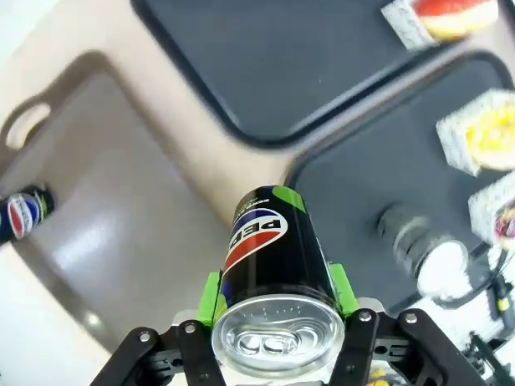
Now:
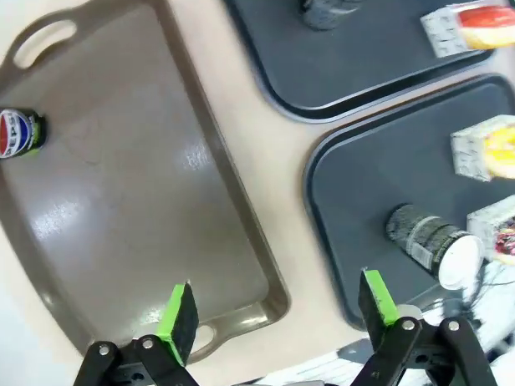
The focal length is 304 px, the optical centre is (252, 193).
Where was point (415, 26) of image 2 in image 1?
[376, 20]
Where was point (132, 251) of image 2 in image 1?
[151, 286]
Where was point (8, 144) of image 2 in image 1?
[23, 226]
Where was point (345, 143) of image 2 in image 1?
[323, 158]
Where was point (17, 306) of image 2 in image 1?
[67, 341]
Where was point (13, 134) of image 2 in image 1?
[25, 217]
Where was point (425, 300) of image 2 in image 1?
hidden
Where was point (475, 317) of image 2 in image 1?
[503, 280]
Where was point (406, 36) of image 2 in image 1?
[368, 33]
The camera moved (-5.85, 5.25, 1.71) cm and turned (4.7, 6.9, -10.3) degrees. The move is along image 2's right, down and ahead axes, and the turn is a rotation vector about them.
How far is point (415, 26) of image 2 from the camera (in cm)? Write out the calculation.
In image 1: (376, 20)
Lens distortion: too large to triangulate
Depth by eye ≈ 26.6 cm
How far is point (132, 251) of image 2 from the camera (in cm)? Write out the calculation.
In image 1: (151, 286)
Lens distortion: too large to triangulate
Depth by eye ≈ 30.9 cm
